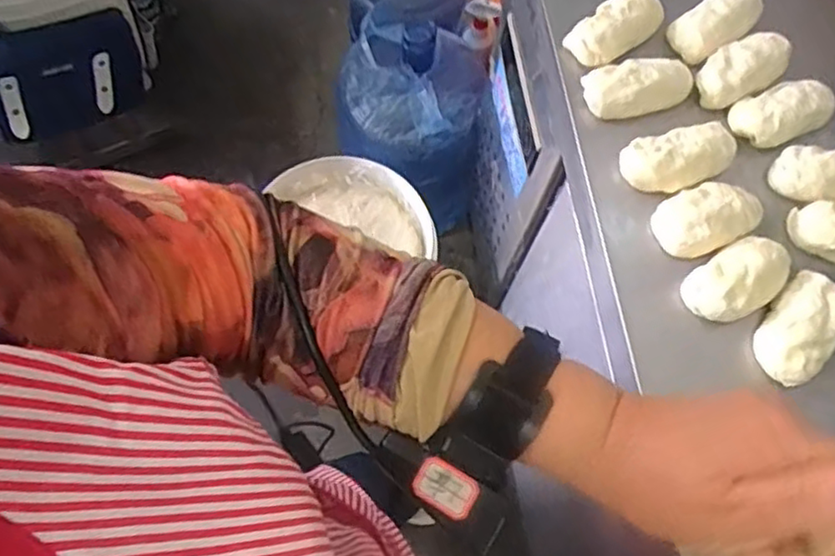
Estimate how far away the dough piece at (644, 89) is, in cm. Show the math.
Opposite edges: (584, 102), (691, 74)
Actual span ≈ 10.7 cm
Span in pixels = √((691 - 584)² + (102 - 74)²) = 111 px
Focal length ≈ 670 px
Distance from the camera = focal length × actual span / span in pixels = 670 × 10.7 / 111 = 64.6 cm
